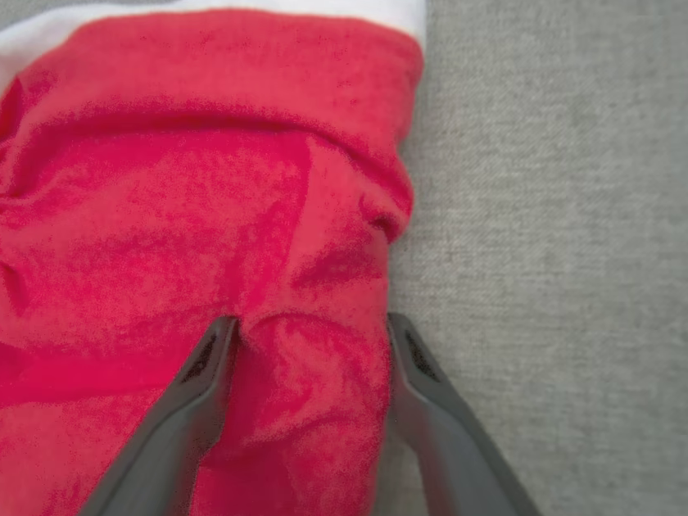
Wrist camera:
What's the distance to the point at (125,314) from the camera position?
110 mm
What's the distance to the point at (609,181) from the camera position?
95 mm
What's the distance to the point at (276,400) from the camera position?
93 mm
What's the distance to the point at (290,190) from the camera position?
107 mm
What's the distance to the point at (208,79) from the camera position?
111 mm
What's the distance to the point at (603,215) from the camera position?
94 mm
